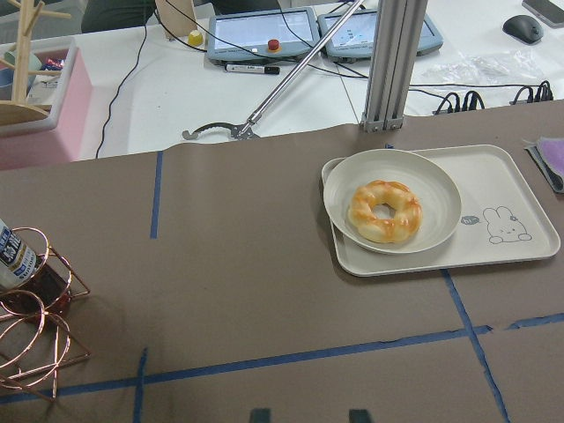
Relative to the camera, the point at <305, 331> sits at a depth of 50.9 centimetres.
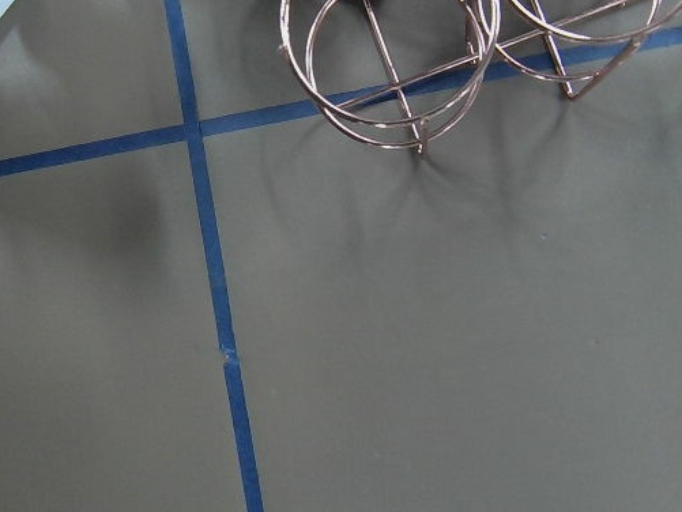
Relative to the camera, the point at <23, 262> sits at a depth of 39.4 centimetres.
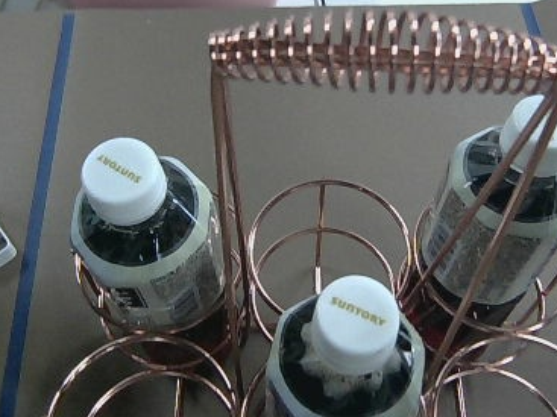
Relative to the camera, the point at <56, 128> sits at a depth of 54.6 centimetres.
